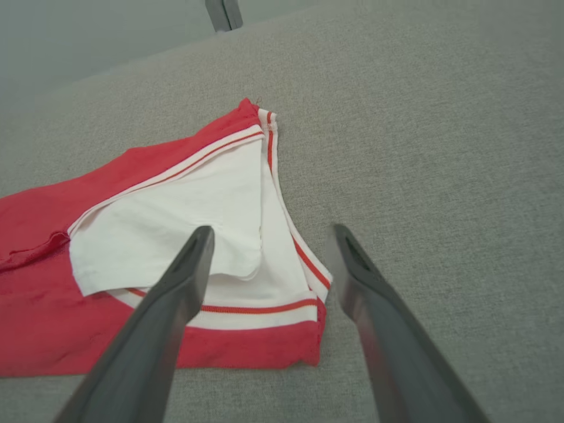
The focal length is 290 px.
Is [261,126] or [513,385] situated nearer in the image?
[513,385]

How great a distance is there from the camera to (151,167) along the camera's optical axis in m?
0.234

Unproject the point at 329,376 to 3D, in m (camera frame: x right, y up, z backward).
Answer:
(0.026, -0.091, -0.162)

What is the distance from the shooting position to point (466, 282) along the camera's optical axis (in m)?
0.168

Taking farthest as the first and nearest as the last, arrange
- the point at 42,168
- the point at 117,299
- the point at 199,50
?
the point at 199,50, the point at 42,168, the point at 117,299

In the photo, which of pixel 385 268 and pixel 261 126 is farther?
pixel 261 126

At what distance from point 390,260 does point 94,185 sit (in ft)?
0.791

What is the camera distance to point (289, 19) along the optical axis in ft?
1.227

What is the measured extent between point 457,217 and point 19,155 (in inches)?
17.64

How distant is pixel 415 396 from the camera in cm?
5.7

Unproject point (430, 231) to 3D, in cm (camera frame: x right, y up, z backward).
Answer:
(9.0, -1.2, -18.3)

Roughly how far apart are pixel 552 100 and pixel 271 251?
0.231 metres

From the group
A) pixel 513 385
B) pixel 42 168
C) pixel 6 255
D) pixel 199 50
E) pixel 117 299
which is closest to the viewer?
pixel 513 385

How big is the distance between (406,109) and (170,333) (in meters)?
0.234

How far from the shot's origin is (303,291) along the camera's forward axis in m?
0.166

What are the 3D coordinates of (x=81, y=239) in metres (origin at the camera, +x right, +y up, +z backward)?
(-0.138, -0.019, -0.189)

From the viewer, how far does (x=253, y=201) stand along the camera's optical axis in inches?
7.84

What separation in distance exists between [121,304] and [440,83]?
292 millimetres

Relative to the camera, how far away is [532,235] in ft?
0.562

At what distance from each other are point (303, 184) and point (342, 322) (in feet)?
0.314

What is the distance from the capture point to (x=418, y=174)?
7.97 inches

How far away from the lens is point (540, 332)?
0.500ft

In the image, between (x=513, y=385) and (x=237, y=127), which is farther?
(x=237, y=127)
